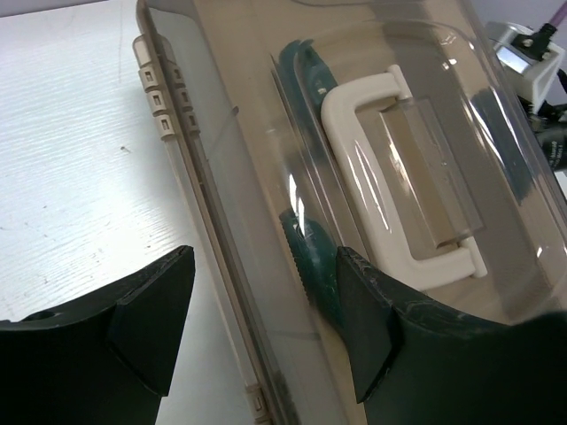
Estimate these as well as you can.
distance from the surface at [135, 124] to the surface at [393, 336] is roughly thirty-five centimetres
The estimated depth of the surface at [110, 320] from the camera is eight centimetres.
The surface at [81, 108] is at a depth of thirty-four centimetres.
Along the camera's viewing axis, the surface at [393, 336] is eight centimetres out.
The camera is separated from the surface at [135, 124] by thirty-five centimetres.
